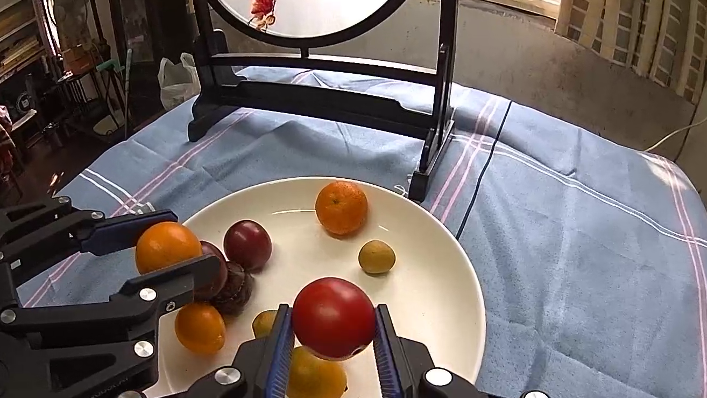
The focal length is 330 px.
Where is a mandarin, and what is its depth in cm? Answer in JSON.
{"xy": [342, 202], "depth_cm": 26.5}
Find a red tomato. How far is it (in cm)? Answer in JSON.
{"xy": [333, 314], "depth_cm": 10.9}
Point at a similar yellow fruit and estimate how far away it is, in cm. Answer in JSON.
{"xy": [318, 382], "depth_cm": 17.1}
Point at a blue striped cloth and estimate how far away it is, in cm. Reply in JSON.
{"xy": [590, 244], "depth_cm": 26.5}
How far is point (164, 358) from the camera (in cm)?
20.8
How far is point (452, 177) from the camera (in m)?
0.349
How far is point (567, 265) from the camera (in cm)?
25.2
